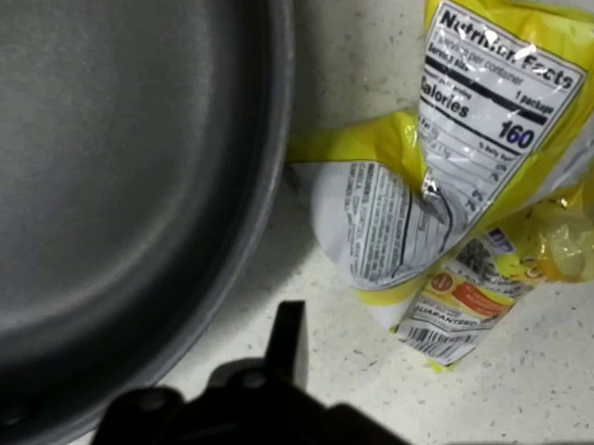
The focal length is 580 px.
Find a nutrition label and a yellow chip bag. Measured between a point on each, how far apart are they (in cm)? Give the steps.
Nutrition label: pixel (501, 87), depth ~ 16.9 cm
Yellow chip bag: pixel (554, 173), depth ~ 16.8 cm
Offset in the image plane ~ 3.0 cm
Depth offset = 16.9 - 16.8 = 0.1 cm
Distance = sqrt(offset in the image plane**2 + depth offset**2) = sqrt(3.0**2 + 0.1**2) = 3.0 cm
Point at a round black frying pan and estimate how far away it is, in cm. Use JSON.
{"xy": [66, 102], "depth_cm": 21.4}
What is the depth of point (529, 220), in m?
0.18
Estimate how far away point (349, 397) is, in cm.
26.7
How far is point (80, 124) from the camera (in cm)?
21.6
